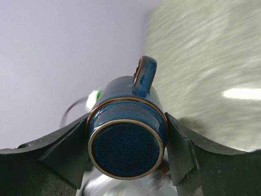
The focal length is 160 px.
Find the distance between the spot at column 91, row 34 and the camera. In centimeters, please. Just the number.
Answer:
79.5
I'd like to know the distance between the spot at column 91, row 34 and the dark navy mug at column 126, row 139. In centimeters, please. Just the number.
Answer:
79.8
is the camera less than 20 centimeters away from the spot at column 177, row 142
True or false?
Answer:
True
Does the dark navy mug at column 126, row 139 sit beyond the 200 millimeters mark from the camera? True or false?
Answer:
False
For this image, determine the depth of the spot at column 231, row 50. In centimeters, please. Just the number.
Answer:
44.2
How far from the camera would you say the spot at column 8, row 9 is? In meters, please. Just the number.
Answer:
0.643
